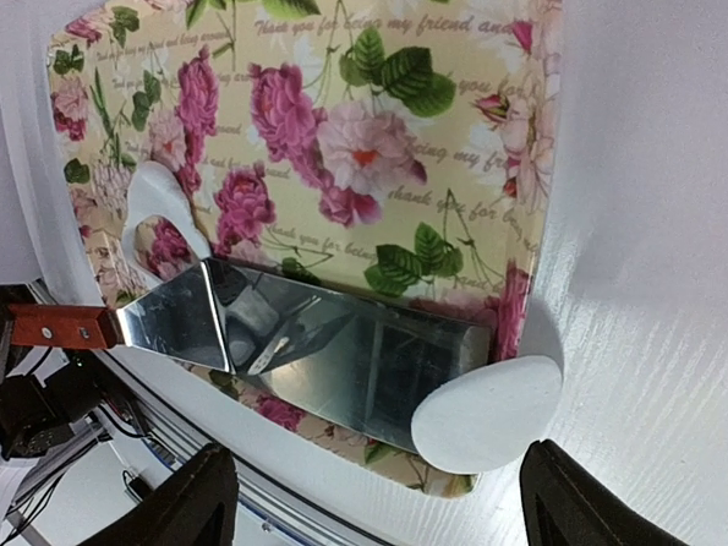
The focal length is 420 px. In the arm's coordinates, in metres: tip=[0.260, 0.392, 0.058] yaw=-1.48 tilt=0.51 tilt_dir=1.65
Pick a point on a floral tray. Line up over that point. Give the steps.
Floral tray: at (346, 114)
Where the gripper would land: (447, 379)
Error right in the picture ≈ -0.046 m
Error up in the picture ≈ 0.070 m
Picture right, in the arm's axes = (cos(yaw), sin(yaw)) = (cos(-1.48), sin(-1.48)) = (0.091, -0.996)
Picture up, in the arm's axes = (-sin(yaw), cos(yaw)) = (0.996, 0.091)
Move = error right * picture right + error up * picture up = -0.046 * (0.091, -0.996) + 0.070 * (0.996, 0.091) = (0.066, 0.052) m
New position = tip + move = (0.260, 0.392) + (0.066, 0.052) = (0.326, 0.444) m
Distance to move = sqrt(0.066^2 + 0.052^2) = 0.084 m
Already lined up (within 0.02 m)? 0.084 >= 0.02, so no
